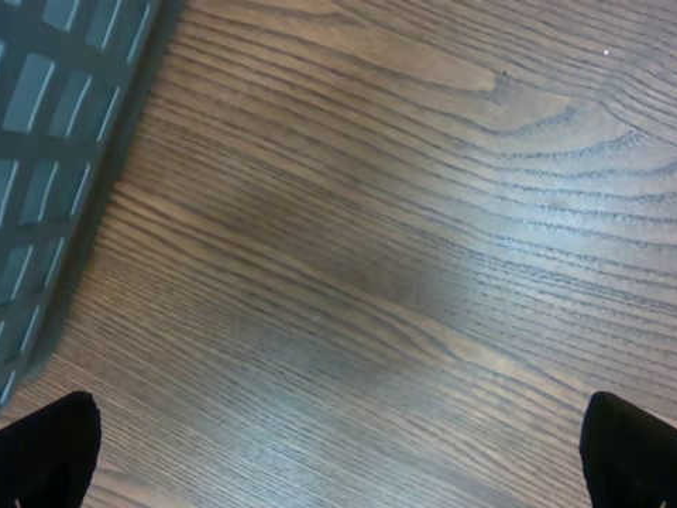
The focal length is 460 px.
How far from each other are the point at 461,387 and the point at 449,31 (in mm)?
179

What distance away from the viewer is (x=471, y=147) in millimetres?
226

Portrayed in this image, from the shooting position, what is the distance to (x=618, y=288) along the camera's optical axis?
225mm

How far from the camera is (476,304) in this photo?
9.23 inches

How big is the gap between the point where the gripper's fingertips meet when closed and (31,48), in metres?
0.151

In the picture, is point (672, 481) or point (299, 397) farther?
point (299, 397)

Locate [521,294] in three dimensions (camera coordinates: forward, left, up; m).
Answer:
(0.231, -0.092, -0.020)

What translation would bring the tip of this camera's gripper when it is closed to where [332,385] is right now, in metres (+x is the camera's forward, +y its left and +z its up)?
(0.154, 0.002, -0.038)

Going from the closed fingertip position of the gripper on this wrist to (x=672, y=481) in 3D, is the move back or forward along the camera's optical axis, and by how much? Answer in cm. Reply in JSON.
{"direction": "back", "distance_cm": 3.1}

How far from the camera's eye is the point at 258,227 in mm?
244

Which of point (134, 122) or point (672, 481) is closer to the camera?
point (672, 481)

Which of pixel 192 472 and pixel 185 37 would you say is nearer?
pixel 185 37

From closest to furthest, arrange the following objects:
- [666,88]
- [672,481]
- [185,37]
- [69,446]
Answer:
[672,481] → [69,446] → [666,88] → [185,37]

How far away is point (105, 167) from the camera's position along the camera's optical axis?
0.236 metres

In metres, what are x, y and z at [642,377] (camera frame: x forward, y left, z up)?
(0.229, -0.152, -0.062)

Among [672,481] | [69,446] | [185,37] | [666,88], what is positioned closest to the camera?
[672,481]

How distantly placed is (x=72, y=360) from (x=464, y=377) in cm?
22.5

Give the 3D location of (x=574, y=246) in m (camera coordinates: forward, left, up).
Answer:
(0.225, -0.116, 0.004)

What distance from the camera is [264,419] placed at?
256 mm

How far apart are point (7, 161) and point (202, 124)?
0.308 ft

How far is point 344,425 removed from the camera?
25.1 cm

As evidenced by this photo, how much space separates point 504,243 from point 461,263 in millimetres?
23

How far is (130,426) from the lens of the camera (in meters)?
0.268

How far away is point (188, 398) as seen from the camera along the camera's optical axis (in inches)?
10.26

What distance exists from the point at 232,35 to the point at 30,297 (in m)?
0.163

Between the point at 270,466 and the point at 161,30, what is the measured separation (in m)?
0.241

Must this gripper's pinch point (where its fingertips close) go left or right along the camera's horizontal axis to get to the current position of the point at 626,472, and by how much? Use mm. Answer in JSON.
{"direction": "right", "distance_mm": 49}
